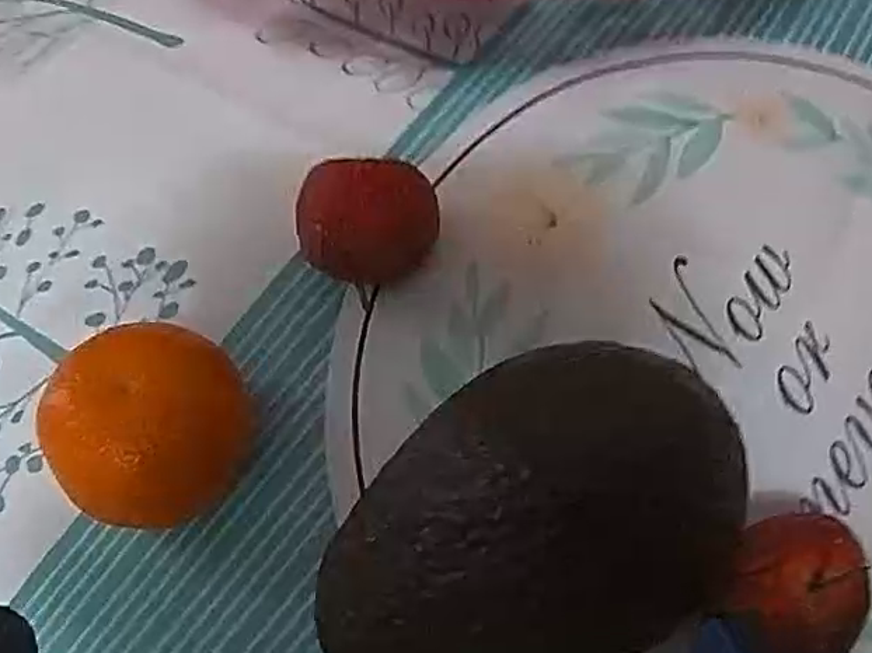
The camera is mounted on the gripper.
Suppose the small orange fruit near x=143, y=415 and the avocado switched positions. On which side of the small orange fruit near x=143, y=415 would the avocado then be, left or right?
Left.
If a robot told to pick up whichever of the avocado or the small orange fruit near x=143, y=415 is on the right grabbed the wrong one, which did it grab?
The small orange fruit.
